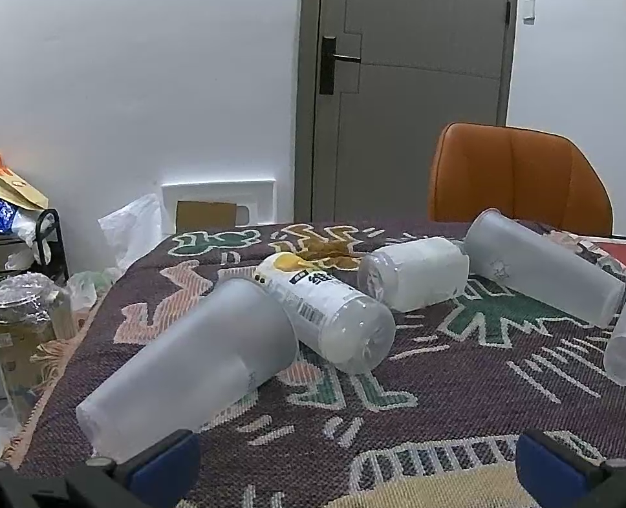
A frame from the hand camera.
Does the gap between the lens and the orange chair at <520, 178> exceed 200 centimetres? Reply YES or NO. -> NO
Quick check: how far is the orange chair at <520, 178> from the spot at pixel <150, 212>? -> 124.0 centimetres
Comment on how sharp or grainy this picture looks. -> The picture is somewhat soft and grainy, though the main objects are still easy to make out.
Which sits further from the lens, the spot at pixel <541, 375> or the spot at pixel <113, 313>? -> the spot at pixel <113, 313>
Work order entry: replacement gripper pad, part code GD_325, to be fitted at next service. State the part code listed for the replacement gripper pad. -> GD_325
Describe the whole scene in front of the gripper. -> Several translucent plastic cups and bottles lie on their sides on a table covered with a dark patterned cloth. Behind the table are an orange-brown chair, a grey door and pale walls, with bags and other clutter on the left. Two dark blue gripper tips show at the bottom of the view.
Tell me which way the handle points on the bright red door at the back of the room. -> The door is grey rather than red, and its handle points to the right.
